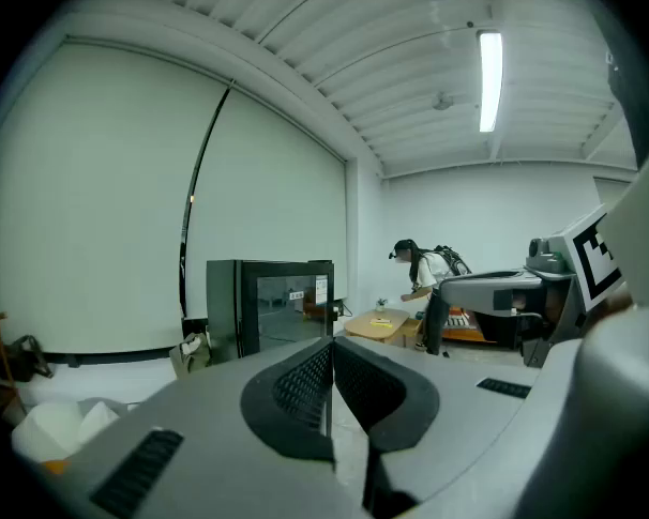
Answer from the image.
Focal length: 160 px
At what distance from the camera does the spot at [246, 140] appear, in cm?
Approx. 107.3 centimetres
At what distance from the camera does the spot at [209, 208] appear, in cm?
Approx. 93.9 centimetres
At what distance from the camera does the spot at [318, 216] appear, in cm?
Approx. 172.2 centimetres
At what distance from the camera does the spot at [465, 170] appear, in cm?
Approx. 192.1 centimetres
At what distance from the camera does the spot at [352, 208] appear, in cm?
Approx. 206.7 centimetres
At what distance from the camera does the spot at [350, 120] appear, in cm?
Approx. 170.2 centimetres
